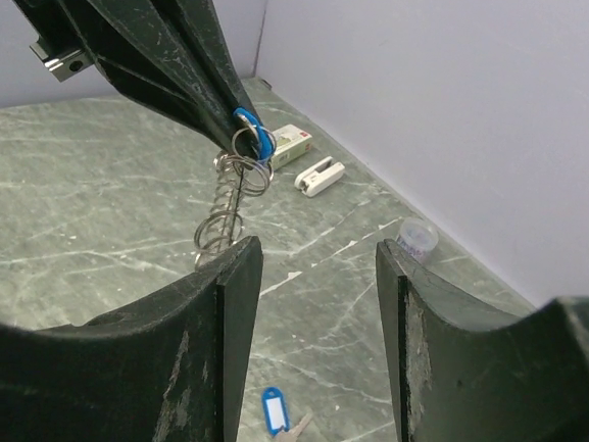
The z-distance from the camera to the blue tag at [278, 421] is 402 millimetres.
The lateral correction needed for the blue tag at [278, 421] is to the left.
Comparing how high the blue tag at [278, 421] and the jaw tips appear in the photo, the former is lower.
